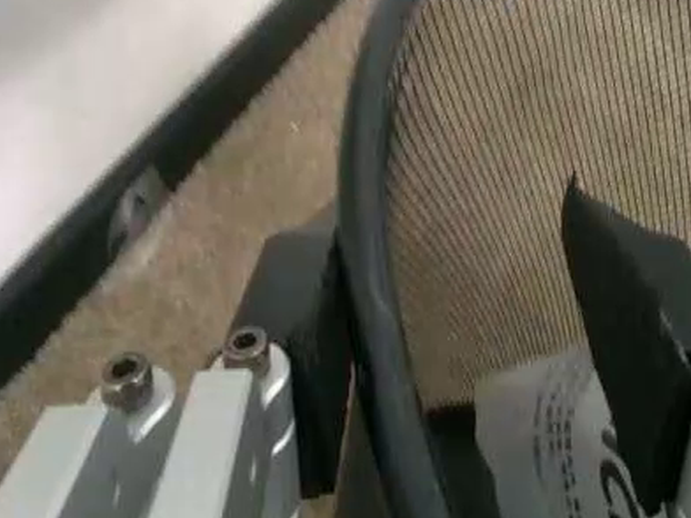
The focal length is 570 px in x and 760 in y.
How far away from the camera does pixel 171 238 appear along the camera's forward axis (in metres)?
0.41

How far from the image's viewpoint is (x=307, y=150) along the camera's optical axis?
1.534 ft

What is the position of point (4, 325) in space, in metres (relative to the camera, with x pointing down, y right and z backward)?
(0.027, -0.186, -0.339)

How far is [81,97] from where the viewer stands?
1.099ft

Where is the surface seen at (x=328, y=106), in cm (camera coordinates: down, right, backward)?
(-9.8, -1.3, -49.2)

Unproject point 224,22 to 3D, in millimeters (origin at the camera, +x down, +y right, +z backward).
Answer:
(-130, -87, -427)

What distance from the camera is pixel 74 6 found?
0.999ft

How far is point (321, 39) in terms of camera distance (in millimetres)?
529

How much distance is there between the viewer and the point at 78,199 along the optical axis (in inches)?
14.43

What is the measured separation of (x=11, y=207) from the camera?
0.32m

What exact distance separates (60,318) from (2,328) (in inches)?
1.45

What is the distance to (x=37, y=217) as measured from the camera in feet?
1.13

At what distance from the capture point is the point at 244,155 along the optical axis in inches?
17.94

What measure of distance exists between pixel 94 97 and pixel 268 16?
6.62 inches
